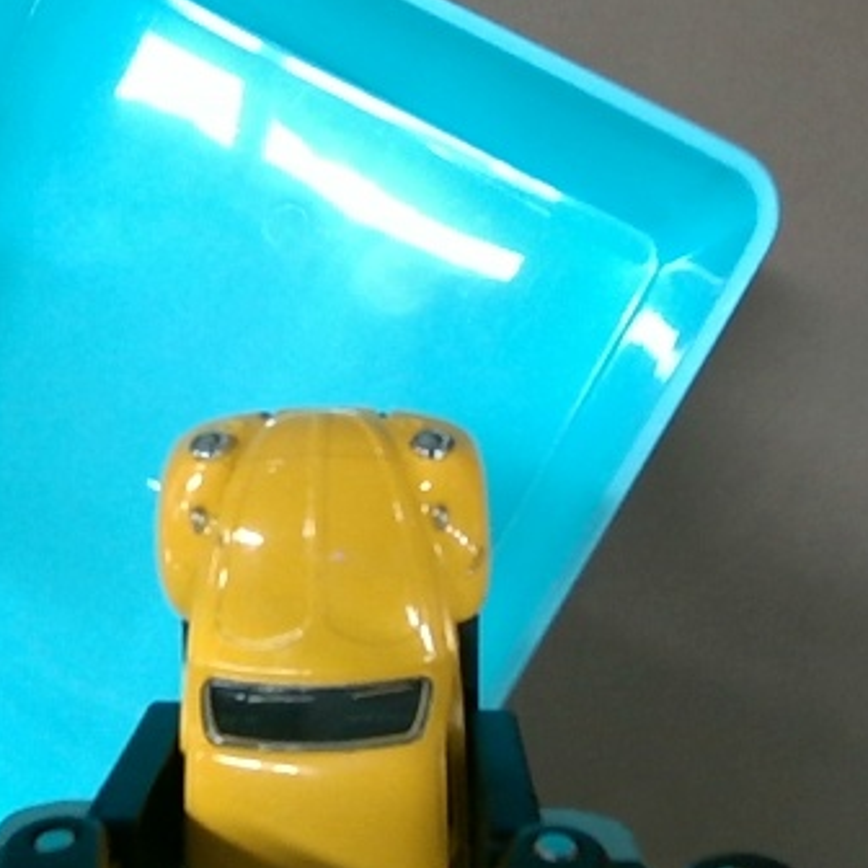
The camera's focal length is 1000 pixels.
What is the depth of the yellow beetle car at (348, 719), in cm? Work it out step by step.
Actual size ≈ 3.8 cm
Edges: (182, 719), (466, 719)
Size in pixels = 466 - 182 = 284 px
Distance = focal length · actual size / size in pixels = 1000 · 3.8 / 284 = 13.4 cm
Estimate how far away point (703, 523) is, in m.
0.315
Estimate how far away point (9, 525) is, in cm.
34.6
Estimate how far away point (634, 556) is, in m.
0.318
